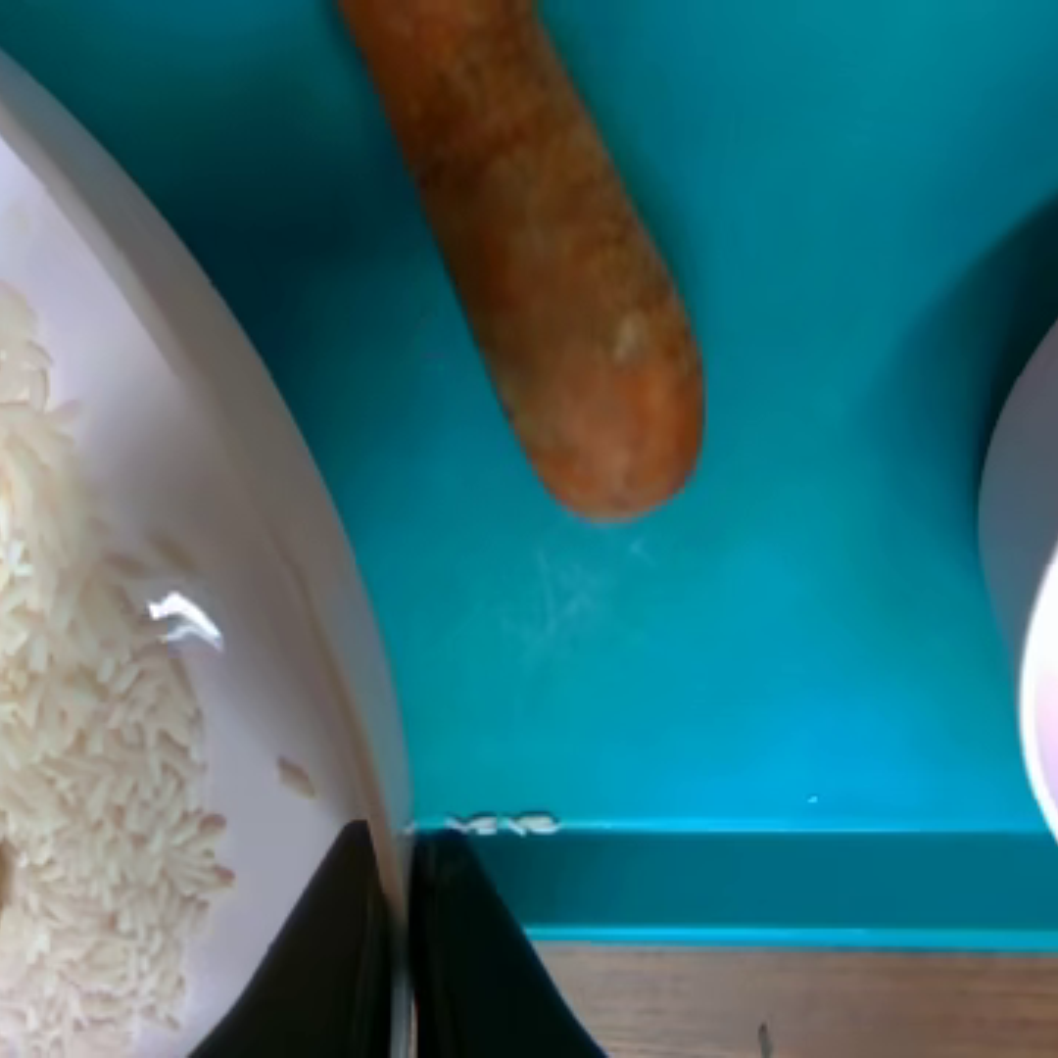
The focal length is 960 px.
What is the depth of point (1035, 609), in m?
0.107
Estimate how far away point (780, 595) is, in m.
0.162
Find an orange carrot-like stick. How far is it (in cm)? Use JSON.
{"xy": [536, 271], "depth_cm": 11.9}
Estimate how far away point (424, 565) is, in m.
0.171
